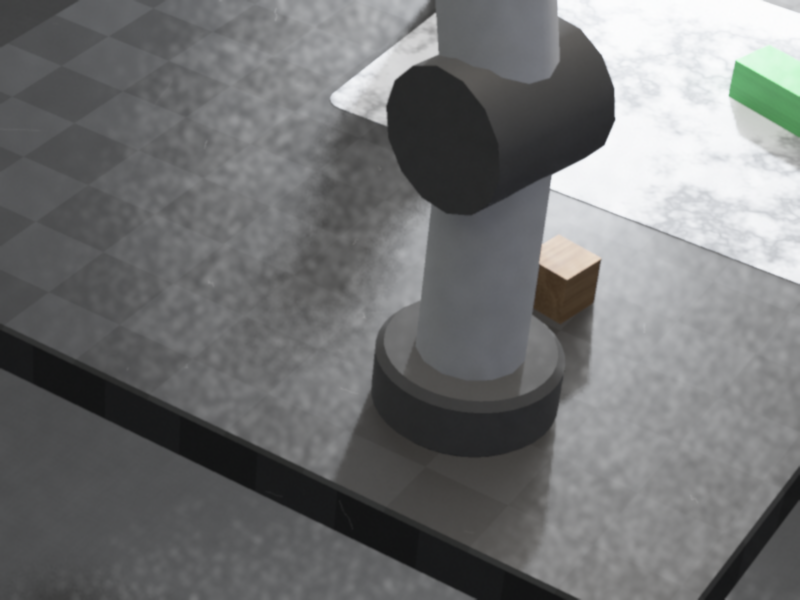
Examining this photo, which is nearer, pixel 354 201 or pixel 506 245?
pixel 506 245

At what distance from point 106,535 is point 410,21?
746mm

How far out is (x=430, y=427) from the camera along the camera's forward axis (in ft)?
3.551

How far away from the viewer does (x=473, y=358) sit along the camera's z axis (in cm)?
107.8

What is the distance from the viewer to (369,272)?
1210mm

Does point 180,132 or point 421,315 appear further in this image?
point 180,132

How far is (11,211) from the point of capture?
122.8cm

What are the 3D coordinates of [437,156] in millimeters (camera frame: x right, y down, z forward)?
(17, -64, 1012)

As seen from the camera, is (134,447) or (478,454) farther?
(134,447)

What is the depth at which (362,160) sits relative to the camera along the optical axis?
1299 millimetres

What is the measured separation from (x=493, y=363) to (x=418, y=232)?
180 mm

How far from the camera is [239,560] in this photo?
2.002 metres

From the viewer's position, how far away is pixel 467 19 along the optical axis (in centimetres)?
98.2

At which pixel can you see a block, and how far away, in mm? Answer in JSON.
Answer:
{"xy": [565, 279], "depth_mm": 1171}

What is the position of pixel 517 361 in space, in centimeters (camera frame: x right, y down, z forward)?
(5.7, 3.0, 109.2)

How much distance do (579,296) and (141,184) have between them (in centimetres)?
25.6

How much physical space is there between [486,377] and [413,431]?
4.4 centimetres

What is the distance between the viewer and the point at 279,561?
200.5 centimetres
